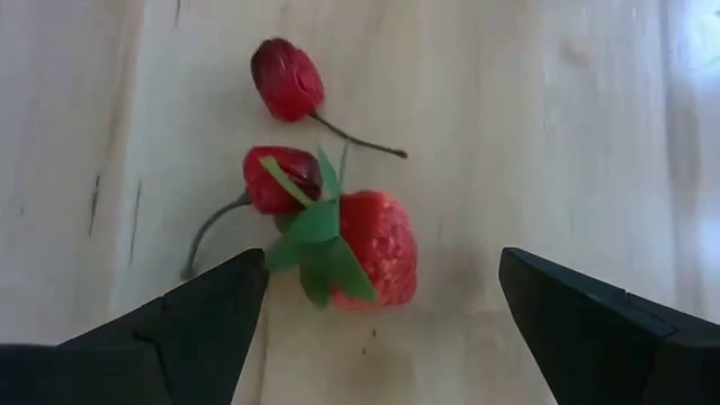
Say whether I should move up or down, in my camera's view, to point at the strawberry at (377,261).
Answer:
up
What lateral correction lines the TCP up with the strawberry at (377,261), in meters?
Answer:
left: 0.006
